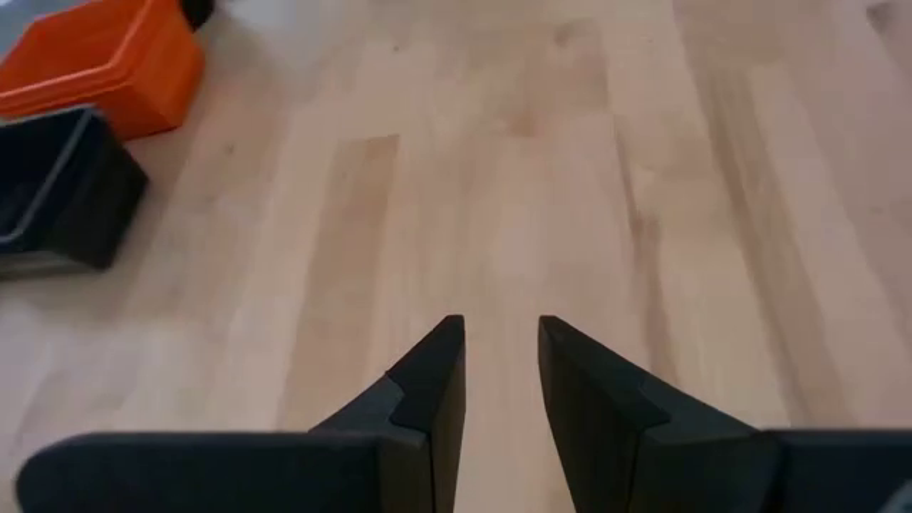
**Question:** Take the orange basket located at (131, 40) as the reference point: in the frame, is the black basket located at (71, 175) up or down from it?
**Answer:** down

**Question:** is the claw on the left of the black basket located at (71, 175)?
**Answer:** nope

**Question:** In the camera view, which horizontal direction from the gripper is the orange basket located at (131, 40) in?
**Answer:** left

